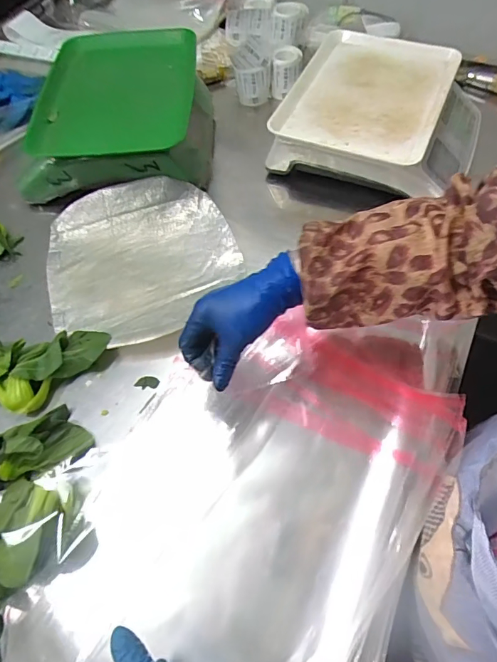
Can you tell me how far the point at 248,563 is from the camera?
0.396 m

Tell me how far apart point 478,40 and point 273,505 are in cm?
87.3

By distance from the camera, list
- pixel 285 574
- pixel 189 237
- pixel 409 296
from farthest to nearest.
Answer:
pixel 189 237 → pixel 285 574 → pixel 409 296

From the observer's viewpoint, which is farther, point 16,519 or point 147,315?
point 147,315

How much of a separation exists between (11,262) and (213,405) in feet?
1.201

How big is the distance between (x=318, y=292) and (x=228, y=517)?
240 millimetres

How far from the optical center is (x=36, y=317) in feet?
1.818

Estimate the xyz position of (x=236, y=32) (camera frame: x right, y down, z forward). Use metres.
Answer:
(-0.022, -0.568, 0.802)

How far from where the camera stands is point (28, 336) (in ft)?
1.763

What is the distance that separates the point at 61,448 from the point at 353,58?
68.6 centimetres

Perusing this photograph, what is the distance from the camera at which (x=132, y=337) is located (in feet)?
1.659

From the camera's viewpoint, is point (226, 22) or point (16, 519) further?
point (226, 22)

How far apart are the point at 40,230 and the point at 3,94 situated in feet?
0.975

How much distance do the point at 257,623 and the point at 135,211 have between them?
20.40 inches

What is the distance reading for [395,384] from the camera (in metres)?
0.474

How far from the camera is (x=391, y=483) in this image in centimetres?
41.3

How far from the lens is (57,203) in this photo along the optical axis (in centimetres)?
64.3

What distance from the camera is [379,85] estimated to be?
61.7cm

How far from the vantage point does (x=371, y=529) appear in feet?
1.291

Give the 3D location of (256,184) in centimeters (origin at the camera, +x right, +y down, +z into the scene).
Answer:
(1.3, -23.2, 66.4)

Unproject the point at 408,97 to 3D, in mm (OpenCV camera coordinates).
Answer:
(228, -333, 602)

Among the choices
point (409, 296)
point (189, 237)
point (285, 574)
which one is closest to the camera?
point (409, 296)

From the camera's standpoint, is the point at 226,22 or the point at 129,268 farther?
the point at 226,22
